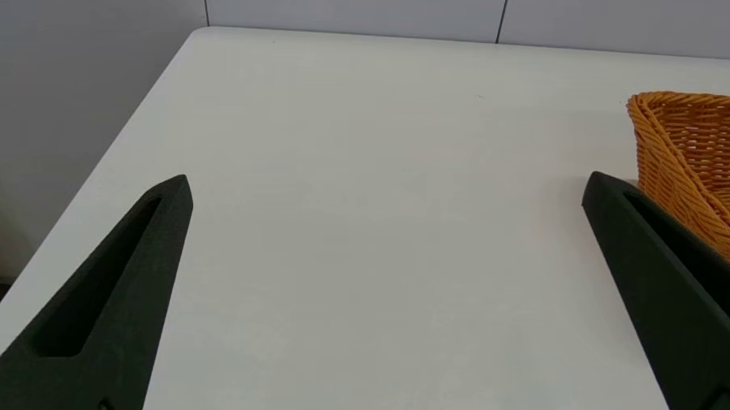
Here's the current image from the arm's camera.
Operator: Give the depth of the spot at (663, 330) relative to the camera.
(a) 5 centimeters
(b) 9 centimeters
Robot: b
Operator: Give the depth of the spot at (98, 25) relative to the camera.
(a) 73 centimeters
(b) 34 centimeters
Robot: a
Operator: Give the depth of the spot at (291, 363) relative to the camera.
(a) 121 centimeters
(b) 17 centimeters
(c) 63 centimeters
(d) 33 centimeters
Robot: d
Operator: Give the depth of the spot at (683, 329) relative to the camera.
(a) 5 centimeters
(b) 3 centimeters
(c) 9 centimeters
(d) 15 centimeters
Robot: c
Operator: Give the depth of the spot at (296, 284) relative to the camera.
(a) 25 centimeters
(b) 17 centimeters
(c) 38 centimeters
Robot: c
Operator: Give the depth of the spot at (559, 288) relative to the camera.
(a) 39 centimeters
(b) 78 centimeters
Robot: a
